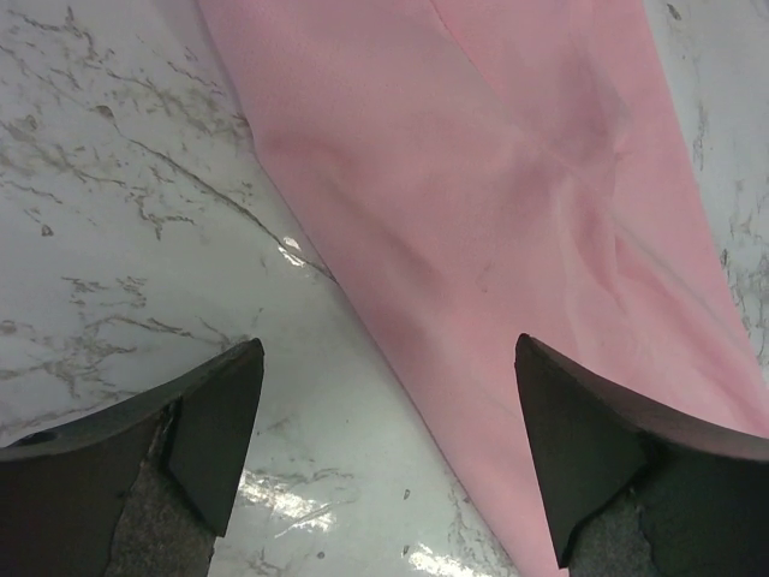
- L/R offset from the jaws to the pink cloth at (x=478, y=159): 38 mm right
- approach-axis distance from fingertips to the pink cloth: 86 mm
